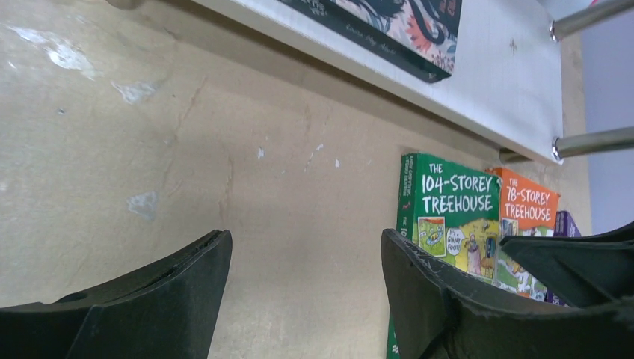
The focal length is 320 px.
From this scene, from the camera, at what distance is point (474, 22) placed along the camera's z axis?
0.305m

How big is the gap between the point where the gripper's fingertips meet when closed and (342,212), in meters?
0.132

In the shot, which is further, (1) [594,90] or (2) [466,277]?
(1) [594,90]

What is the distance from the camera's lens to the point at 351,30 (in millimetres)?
200

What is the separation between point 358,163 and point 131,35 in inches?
7.62

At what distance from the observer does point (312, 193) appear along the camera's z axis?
0.263 m

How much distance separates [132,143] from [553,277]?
320mm

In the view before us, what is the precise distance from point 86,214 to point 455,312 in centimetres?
19.3

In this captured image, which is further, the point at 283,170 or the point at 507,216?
the point at 507,216

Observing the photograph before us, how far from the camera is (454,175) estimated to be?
332 millimetres

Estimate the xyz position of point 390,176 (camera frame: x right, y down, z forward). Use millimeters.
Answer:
(67, -5, 315)

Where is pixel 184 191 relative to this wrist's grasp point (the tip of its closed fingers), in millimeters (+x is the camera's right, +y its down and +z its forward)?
(-81, -19, 58)

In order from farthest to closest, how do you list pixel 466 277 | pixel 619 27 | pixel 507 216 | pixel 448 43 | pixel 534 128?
pixel 619 27
pixel 507 216
pixel 534 128
pixel 448 43
pixel 466 277

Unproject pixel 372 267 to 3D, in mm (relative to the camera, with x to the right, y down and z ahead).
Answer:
(46, 77, 292)

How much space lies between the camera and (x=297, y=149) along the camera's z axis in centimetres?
25.8

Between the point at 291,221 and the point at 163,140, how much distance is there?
107 mm

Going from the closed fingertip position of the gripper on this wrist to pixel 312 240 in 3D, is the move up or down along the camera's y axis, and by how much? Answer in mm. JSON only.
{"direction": "down", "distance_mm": 22}

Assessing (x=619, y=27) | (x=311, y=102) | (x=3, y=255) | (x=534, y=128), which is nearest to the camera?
(x=3, y=255)

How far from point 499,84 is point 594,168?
19.39 inches

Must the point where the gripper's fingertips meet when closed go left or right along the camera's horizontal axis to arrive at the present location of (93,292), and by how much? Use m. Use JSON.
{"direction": "left", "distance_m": 0.048}

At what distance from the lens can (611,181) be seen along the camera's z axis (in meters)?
0.615

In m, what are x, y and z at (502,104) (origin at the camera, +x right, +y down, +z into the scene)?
(0.183, -0.079, 0.323)

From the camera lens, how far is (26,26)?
16.9cm

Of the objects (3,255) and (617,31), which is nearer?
(3,255)

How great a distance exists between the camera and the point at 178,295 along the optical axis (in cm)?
9.3

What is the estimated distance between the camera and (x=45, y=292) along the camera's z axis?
0.164 meters

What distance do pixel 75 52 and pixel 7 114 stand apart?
4.7cm
